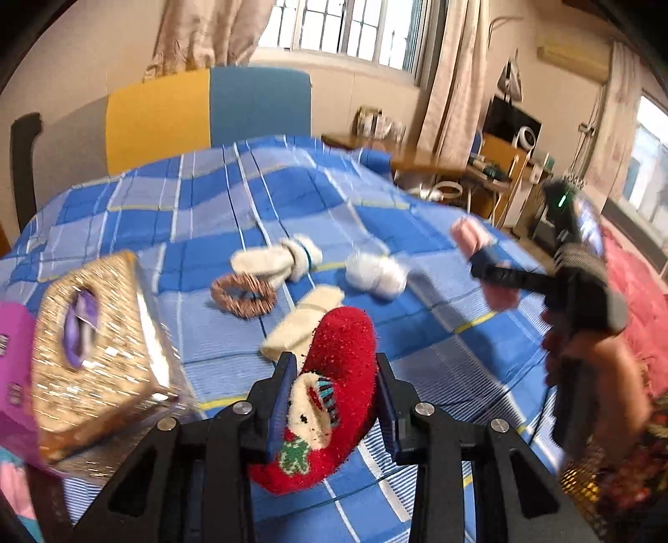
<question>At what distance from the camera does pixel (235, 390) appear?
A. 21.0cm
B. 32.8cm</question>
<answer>A.</answer>
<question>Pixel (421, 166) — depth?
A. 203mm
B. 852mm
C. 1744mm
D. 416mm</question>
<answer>B.</answer>
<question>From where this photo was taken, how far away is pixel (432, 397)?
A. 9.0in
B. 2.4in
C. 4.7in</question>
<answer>A.</answer>
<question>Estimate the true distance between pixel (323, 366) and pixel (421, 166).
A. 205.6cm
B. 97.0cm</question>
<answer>B.</answer>
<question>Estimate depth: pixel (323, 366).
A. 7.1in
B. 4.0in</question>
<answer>B.</answer>
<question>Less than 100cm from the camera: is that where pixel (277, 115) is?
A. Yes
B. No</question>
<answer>A.</answer>
